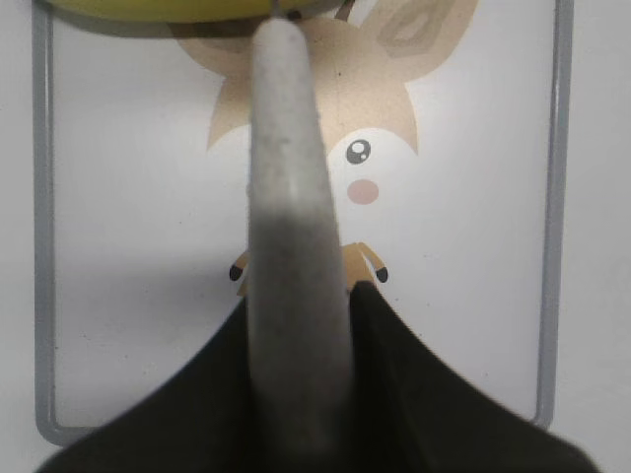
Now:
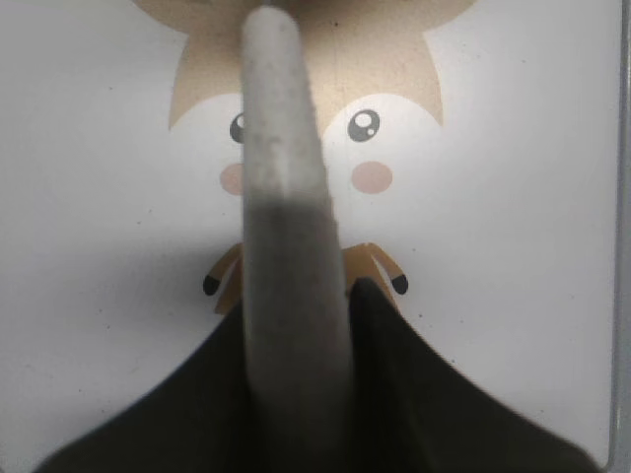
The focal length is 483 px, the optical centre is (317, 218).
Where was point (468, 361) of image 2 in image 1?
[434, 335]
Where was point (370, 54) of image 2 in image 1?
[364, 98]
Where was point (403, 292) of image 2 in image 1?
[384, 280]
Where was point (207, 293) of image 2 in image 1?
[232, 279]
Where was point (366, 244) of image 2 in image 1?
[357, 243]
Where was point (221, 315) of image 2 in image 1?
[240, 299]
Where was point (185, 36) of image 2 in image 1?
[223, 78]
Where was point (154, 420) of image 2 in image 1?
on the gripper
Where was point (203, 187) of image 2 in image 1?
[232, 196]
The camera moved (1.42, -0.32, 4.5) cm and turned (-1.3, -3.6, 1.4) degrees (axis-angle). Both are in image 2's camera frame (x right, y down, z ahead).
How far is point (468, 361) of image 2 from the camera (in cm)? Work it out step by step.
In image 1: (434, 335)
Lens distortion: small
Without the rotation = (434, 335) rotated by (1.3, 3.6, -1.4) degrees = (469, 322)
Shift in y = 322 - 361 = -39 px
Pixels from centre = 322 - 218 = 104 px
Depth = (focal length * move down - pixels from centre * move ahead) / shift = (483 * (-0.32) - 104 * 4.5) / (-39) = (-154.56 - 468) / (-39) = -622.56 / (-39) = 16.0 cm
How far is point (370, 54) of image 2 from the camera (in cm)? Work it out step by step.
In image 1: (364, 98)
Lens distortion: small
Without the rotation = (364, 98) rotated by (1.3, 3.6, -1.4) degrees = (392, 84)
Shift in y = 84 - 54 = 30 px
Pixels from centre = 84 - 218 = -134 px
Depth = (focal length * move down - pixels from centre * move ahead) / shift = (483 * (-0.32) - (-134) * 4.5) / 30 = (-154.56 - (-603)) / 30 = 448.44 / 30 = 14.9 cm
